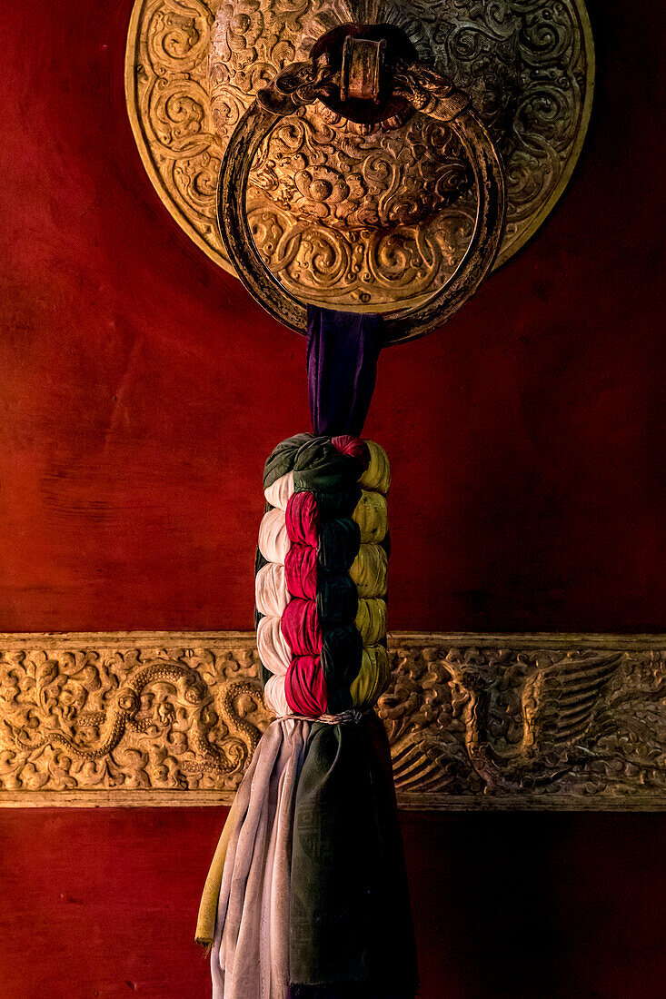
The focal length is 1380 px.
The purple fabric strip at column 341, row 369 is at a depth of 83.2 centimetres.
In this photo, of the spot at column 497, row 572 and the ornate door handle ring at column 421, row 100, the one closer to the camera is the ornate door handle ring at column 421, row 100.
In the real scene, the yellow cloth strip at column 214, row 885 and the olive green cloth at column 349, row 866 are separated by 9.2 centimetres, point to point.
The olive green cloth at column 349, row 866 lies at roughly 75.3 centimetres from the camera.
Of the spot at column 563, row 203 and the yellow cloth strip at column 214, row 885, the shallower in depth is the yellow cloth strip at column 214, row 885.
The spot at column 10, row 742 appears at a camera distance of 95.0 centimetres.
